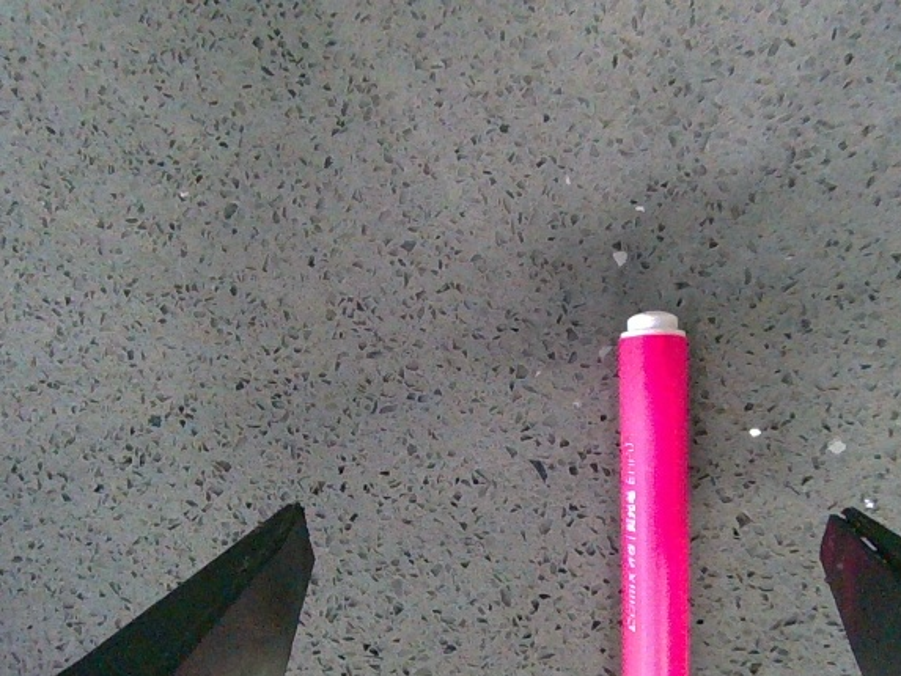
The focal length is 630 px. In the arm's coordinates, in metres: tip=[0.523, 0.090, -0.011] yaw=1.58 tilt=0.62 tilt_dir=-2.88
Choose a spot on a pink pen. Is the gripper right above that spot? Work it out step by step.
Pink pen: at (651, 345)
Where the gripper would land: (574, 493)
Gap right in the picture ≈ 0.017 m
Gap up in the picture ≈ 0.034 m
Picture right, in the arm's axes = (cos(yaw), sin(yaw)) = (cos(1.58), sin(1.58)) = (-0.009, 1.000)
Picture up, in the arm's axes = (-sin(yaw), cos(yaw)) = (-1.000, -0.009)
Move = gap right * picture right + gap up * picture up = 0.017 * (-0.009, 1.000) + 0.034 * (-1.000, -0.009) = (-0.034, 0.017) m
Target = tip + move = (0.523, 0.090) + (-0.034, 0.017) = (0.489, 0.107) m
Length of the move = sqrt((-0.034)^2 + 0.017^2) = 0.038 m
Lined up (within 0.02 m)? 0.038 >= 0.02, so no
